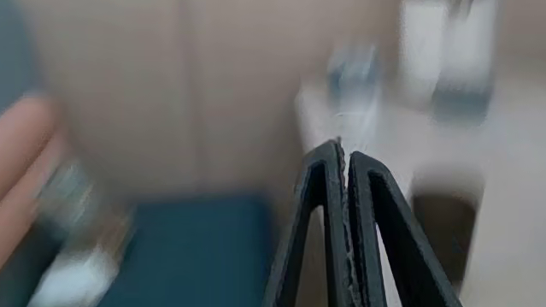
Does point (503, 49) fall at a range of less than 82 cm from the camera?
No.
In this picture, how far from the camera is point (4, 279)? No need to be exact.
104 cm.
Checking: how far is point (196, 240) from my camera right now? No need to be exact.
134 cm.
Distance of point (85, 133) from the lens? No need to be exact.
150 cm.
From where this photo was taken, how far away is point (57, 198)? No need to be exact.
119 cm.
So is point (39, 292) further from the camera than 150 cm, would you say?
No.
